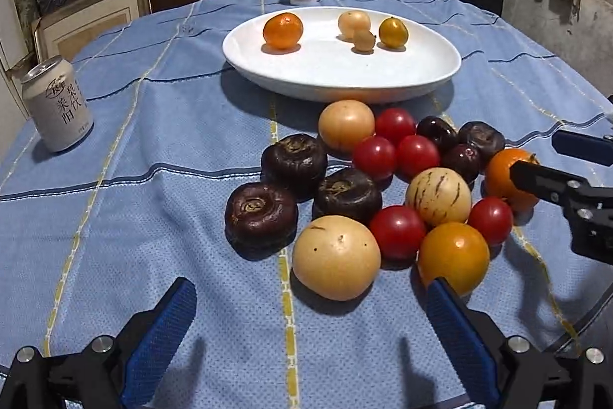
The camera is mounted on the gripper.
(1) If the arm must stay on the far side of the striped pale fruit at (437,193) from the pale yellow fruit at (335,253), which side of the striped pale fruit at (437,193) should it be on, left or right?
A: right
B: left
Solution: A
(2) With the photo rotated by two full turns, is the striped pale fruit at (437,193) to the right or left of the pale yellow fruit at (335,253)?
A: right
B: left
Solution: A
